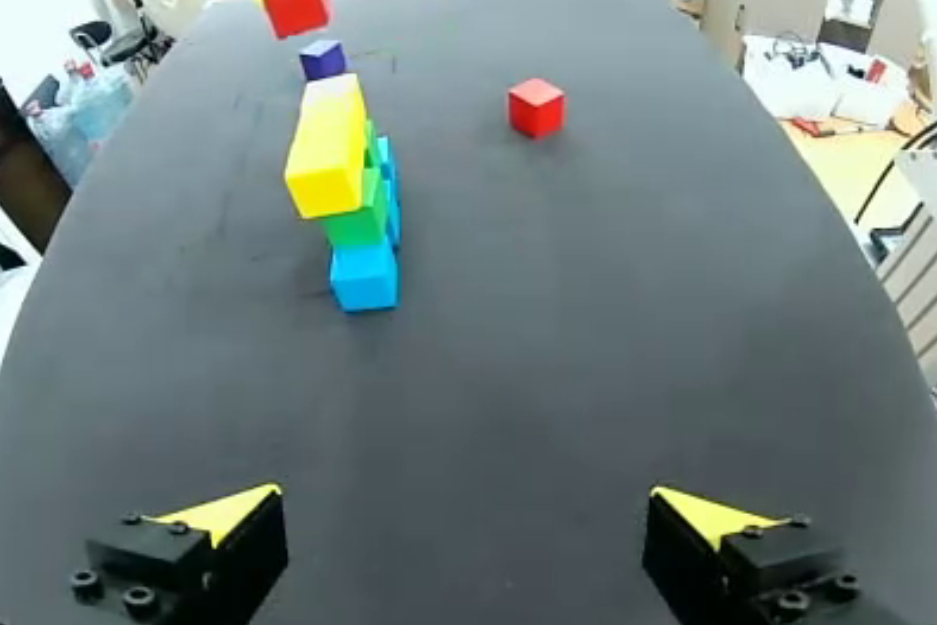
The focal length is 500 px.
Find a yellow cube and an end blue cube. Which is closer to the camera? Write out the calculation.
Yellow cube: at (326, 158), depth ≈ 22.7 cm
End blue cube: at (362, 272), depth ≈ 26.1 cm
Comparison: 22.7 < 26.1
Closer: yellow cube
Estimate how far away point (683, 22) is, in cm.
47.8
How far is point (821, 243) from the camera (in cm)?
28.7
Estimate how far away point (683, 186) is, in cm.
32.3
